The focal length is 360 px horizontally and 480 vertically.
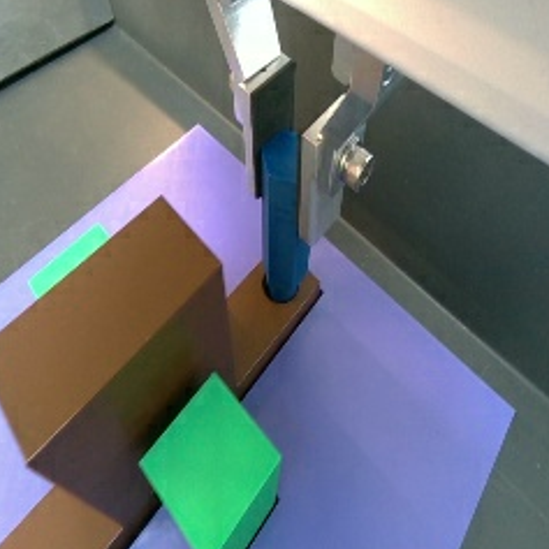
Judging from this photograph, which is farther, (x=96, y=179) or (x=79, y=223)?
(x=96, y=179)

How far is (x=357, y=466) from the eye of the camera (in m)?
0.158

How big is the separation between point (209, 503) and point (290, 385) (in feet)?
0.257

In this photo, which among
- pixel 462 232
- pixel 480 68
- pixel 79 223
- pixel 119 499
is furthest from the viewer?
pixel 462 232

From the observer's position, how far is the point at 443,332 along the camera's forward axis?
25.0 cm

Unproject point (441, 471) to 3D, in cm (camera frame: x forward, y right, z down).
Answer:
(15.8, 7.3, 6.5)

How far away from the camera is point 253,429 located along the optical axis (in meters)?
0.110

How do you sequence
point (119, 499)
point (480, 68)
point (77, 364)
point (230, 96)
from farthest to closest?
1. point (230, 96)
2. point (119, 499)
3. point (77, 364)
4. point (480, 68)

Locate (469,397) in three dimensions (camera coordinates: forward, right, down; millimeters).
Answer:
(174, 94, 44)

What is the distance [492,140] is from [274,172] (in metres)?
0.149

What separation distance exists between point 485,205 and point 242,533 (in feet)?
0.657

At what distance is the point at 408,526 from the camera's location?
0.148 metres

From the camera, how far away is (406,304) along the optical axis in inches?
10.20

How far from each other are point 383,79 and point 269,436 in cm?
11.9

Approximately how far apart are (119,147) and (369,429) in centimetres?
27.8

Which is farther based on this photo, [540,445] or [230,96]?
[230,96]

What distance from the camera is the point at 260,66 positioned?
0.132 m

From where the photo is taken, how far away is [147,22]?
1.219 feet

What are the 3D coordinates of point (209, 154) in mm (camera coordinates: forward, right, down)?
(243, -44, -61)

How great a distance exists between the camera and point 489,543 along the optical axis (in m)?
0.195

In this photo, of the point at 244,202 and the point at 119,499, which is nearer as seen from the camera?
the point at 119,499

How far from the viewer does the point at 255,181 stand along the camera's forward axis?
152 millimetres

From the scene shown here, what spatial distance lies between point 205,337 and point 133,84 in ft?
1.036
